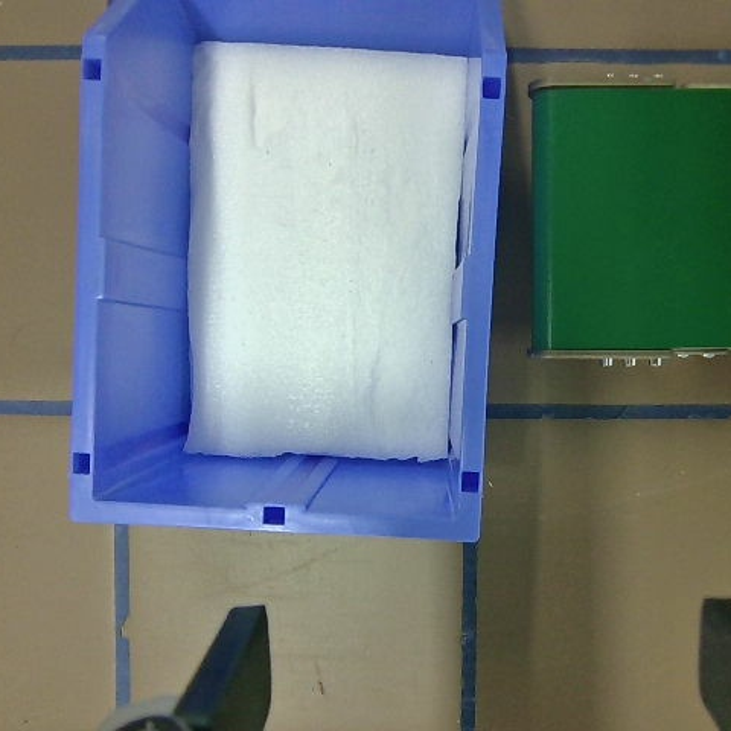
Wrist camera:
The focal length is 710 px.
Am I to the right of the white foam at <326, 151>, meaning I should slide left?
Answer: Yes.
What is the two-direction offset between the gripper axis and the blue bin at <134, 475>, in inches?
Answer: Move the gripper 6.7 inches left and 1.0 inches down.
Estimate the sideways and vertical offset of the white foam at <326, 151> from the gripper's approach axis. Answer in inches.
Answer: You'd move 3.0 inches left and 6.3 inches up.
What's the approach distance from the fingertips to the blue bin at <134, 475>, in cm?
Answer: Estimated 22.0 centimeters.
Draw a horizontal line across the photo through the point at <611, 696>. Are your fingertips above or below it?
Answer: The fingertips appear above the point at <611, 696> in the photo.
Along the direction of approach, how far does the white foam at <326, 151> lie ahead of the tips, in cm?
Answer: Close to 30.1 centimeters.
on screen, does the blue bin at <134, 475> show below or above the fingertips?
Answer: The blue bin at <134, 475> appears above the fingertips in the picture.
